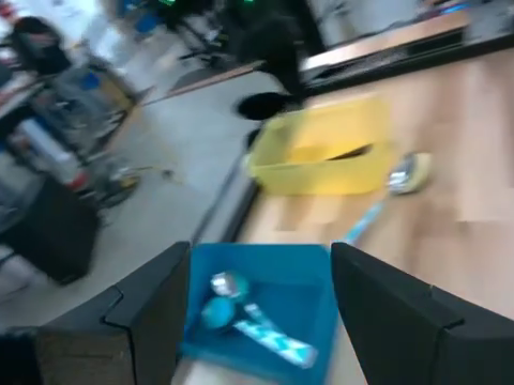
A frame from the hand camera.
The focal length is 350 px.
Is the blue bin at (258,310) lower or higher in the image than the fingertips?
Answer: lower
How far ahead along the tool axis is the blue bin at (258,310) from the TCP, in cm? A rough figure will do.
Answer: 23 cm
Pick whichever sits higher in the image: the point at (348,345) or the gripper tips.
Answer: the gripper tips
